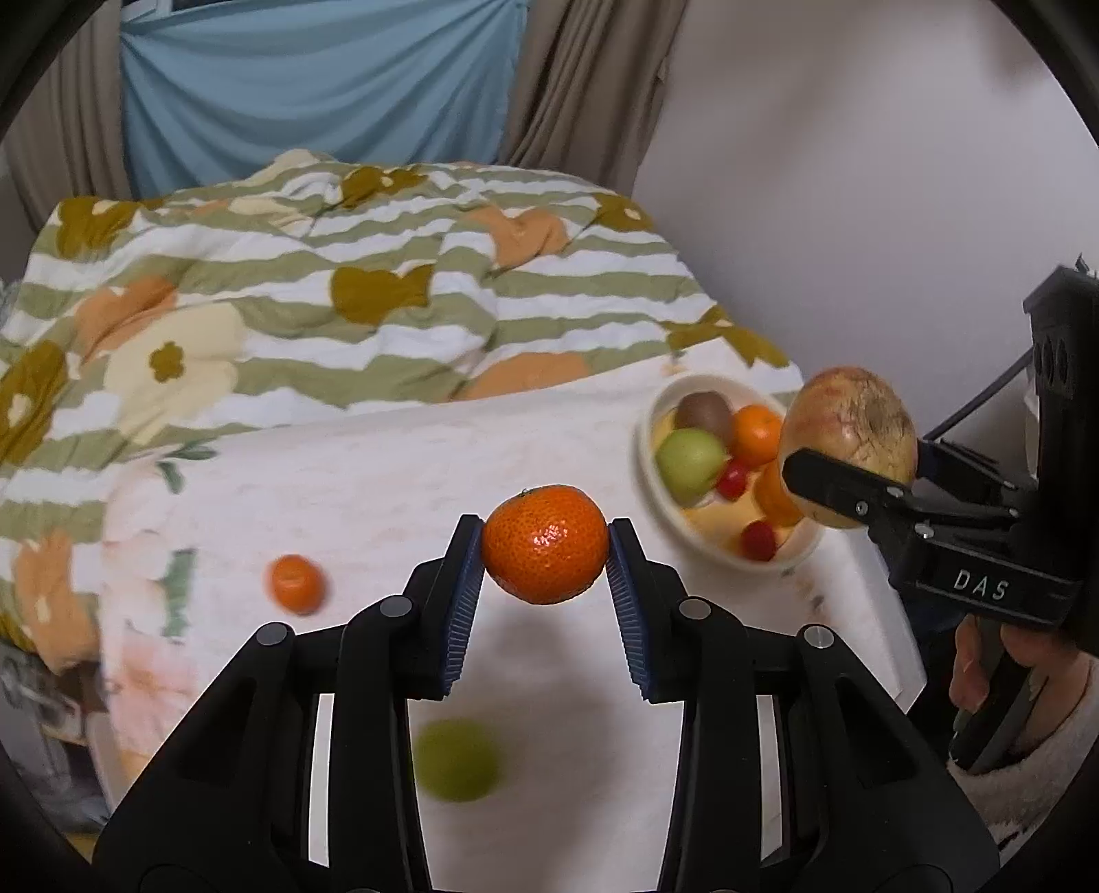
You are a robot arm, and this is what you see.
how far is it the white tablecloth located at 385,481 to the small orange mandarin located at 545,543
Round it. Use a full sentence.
Between the white tablecloth located at 385,481 and the small orange mandarin located at 545,543, the distance is 22 centimeters.
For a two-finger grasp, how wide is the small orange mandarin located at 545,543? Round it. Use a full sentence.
Side to side, the width of the small orange mandarin located at 545,543 is about 3 centimeters.
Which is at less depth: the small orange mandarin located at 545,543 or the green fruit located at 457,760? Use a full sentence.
Depth-wise, of the small orange mandarin located at 545,543 and the green fruit located at 457,760, the nearer is the small orange mandarin.
